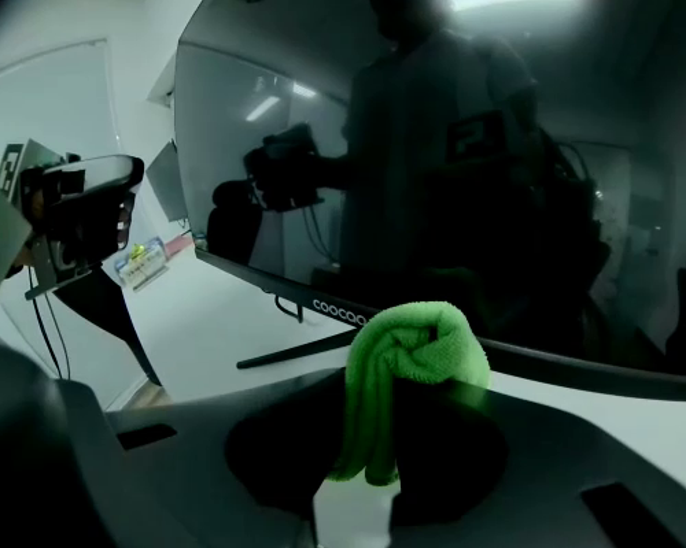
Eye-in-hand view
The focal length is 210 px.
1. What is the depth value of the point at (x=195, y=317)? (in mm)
The point at (x=195, y=317) sits about 378 millimeters away.
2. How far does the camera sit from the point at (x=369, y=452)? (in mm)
It's about 84 millimeters away.
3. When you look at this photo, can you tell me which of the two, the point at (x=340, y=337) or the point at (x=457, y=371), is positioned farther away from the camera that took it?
Looks like the point at (x=340, y=337).
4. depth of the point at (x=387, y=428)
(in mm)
I'd say 88 millimeters.
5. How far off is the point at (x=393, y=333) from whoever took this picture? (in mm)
It's 91 millimeters away.
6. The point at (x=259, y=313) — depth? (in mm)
Somewhere near 342 millimeters.
